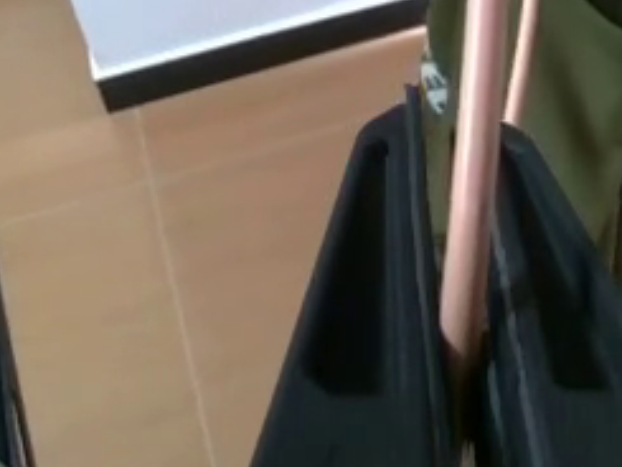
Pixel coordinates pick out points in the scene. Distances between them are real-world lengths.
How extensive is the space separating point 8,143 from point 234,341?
0.804m

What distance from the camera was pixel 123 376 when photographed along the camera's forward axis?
4.594ft

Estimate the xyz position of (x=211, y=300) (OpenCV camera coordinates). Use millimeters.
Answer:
(-166, 116, 1469)

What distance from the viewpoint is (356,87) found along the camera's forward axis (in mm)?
1760

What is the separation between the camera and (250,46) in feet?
6.095

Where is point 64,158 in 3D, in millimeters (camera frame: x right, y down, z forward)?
(-514, -160, 1792)

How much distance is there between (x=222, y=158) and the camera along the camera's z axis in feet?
5.576

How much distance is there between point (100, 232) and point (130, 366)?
0.333 m

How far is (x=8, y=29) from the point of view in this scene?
2.166 m

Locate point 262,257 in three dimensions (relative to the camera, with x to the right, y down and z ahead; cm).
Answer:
(-8.1, 4.3, 150.7)

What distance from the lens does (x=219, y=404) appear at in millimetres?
1329

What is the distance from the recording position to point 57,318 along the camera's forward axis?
1513 mm

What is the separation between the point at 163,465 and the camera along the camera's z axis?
127.8 centimetres

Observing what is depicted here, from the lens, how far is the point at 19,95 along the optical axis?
1974 mm
